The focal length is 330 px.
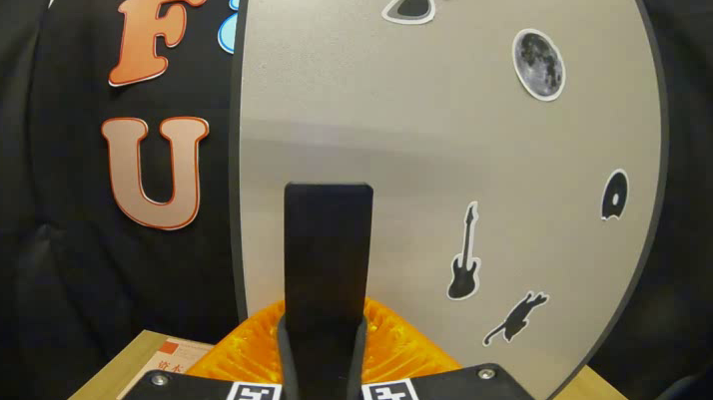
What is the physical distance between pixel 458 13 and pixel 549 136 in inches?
3.62

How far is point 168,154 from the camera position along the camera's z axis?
643 millimetres

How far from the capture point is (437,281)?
17.0cm

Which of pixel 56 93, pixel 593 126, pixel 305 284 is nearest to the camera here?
pixel 305 284

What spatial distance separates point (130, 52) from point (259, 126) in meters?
0.78

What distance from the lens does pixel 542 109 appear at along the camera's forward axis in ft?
0.51

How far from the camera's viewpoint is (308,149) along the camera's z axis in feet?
0.44

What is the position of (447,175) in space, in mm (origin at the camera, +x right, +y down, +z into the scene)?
(44, -13, 154)

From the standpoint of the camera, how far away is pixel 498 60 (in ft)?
0.47

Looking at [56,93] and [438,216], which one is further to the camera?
[56,93]

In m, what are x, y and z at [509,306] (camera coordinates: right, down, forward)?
(0.101, 0.082, 0.188)

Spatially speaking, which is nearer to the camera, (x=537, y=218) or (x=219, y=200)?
(x=537, y=218)

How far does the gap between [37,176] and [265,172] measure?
1.03 meters

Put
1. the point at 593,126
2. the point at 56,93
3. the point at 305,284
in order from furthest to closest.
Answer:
1. the point at 56,93
2. the point at 593,126
3. the point at 305,284

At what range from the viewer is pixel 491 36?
14.0 centimetres

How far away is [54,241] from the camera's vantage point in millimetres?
652

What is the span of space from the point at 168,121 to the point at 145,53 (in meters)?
0.22

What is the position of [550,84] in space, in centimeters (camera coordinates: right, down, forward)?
(11.5, -7.1, 15.4)

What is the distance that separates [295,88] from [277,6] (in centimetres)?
4.6

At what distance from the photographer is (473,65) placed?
14.3 cm

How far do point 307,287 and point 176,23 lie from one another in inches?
31.34

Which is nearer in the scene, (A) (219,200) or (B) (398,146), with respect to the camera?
(B) (398,146)

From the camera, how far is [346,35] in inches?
5.00
